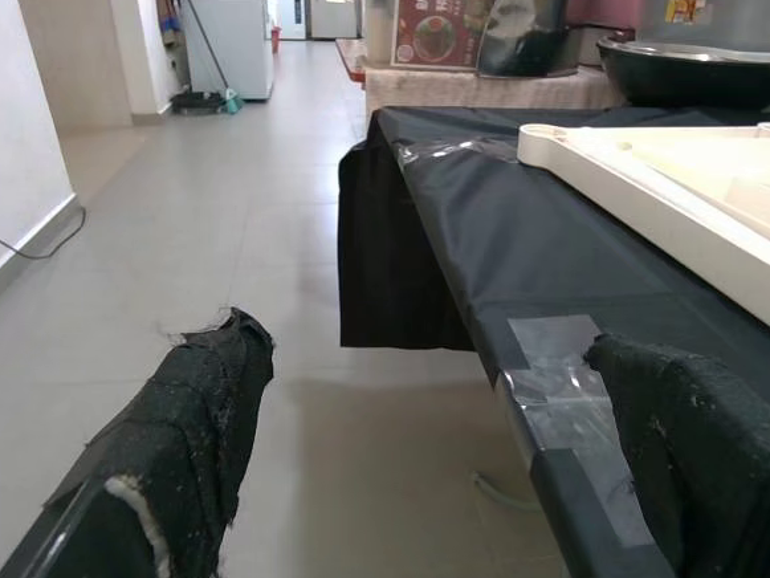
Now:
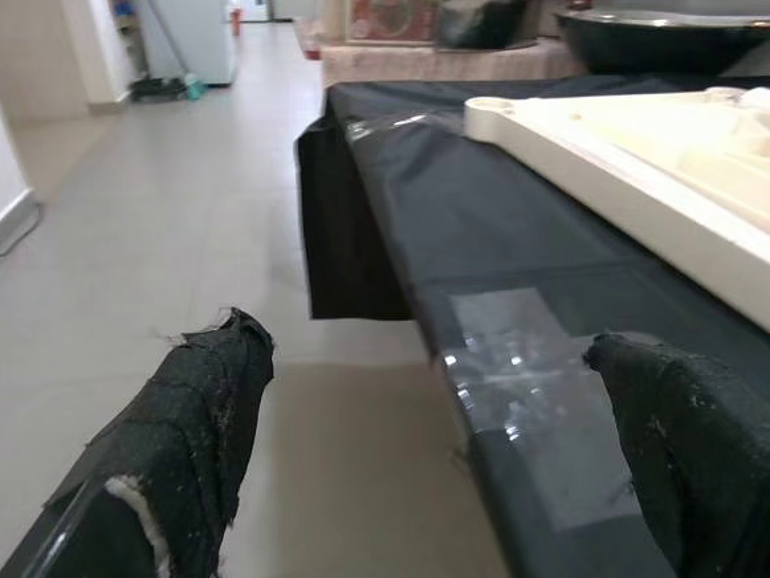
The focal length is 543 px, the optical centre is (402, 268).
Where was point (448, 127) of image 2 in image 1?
[496, 154]
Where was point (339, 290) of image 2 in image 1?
[370, 310]
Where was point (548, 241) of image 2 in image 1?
[599, 270]
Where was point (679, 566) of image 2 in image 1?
on the gripper
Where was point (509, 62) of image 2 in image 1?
[549, 90]
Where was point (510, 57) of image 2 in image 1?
[550, 85]
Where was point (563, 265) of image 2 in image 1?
[616, 294]
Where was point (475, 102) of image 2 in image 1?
[528, 129]
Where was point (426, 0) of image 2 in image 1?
[469, 28]
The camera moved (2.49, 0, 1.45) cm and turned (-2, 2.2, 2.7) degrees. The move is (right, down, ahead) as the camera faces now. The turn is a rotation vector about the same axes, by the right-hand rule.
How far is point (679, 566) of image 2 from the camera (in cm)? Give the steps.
Same point in image 1: it moves with the camera, so can't triangulate
Estimated depth ~ 7.7 cm
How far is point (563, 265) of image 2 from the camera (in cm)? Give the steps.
Same point in image 1: (616, 294)
Lens distortion: small
Corrected for the turn = (616, 294) rotated by (2, -2.2, -2.7) degrees = (593, 265)
Parallax in x = 593 - 563 = 30 px
Pixels from centre = 593 - 402 = 191 px
Depth = (focal length * move right - pixels from centre * move ahead) / parallax = (543 * 2.49 - 191 * 1.45) / 30 = (1352.07 - 276.95) / 30 = 1075.12 / 30 = 35.8 cm
